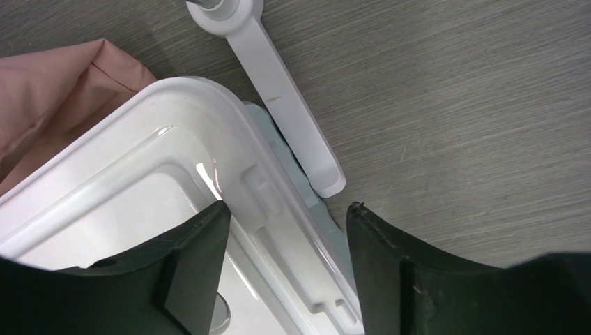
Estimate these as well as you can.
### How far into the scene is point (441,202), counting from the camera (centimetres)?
It's about 28.5 cm away.

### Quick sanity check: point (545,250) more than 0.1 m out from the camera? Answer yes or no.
yes

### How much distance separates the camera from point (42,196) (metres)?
Close to 0.155 m.

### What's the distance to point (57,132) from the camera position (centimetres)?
I'd say 25.7 cm.

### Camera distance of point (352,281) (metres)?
I'd estimate 0.154 m.

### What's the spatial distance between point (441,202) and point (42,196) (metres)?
Roughly 0.301 m.

